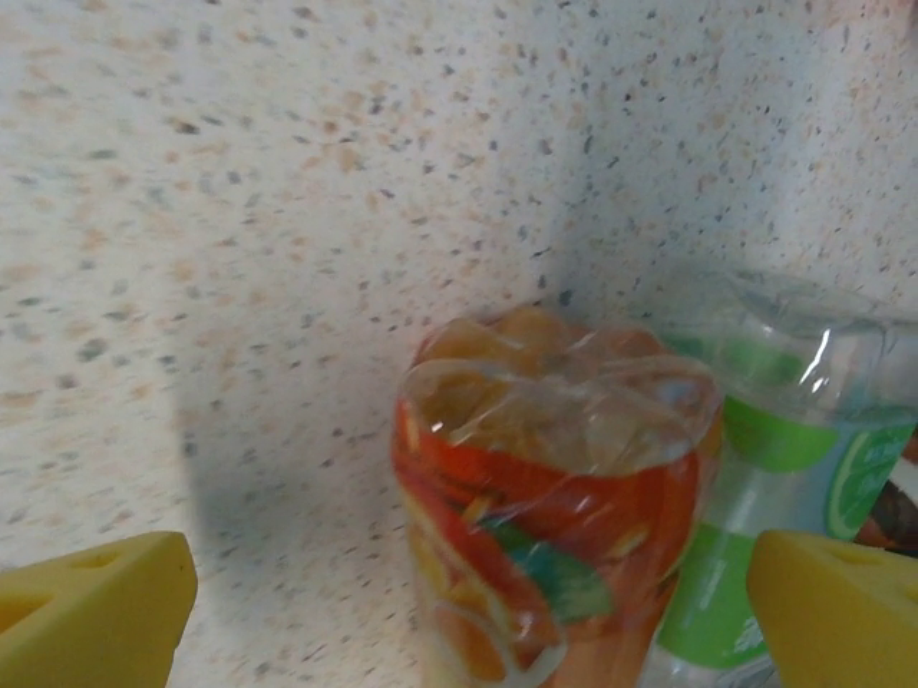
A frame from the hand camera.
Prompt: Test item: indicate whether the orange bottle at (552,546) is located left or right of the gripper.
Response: right

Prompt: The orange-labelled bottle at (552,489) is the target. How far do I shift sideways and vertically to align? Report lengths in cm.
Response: right: 1.3, up: 1.5

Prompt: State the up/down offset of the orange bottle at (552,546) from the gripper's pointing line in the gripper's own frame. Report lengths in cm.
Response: up: 0.5

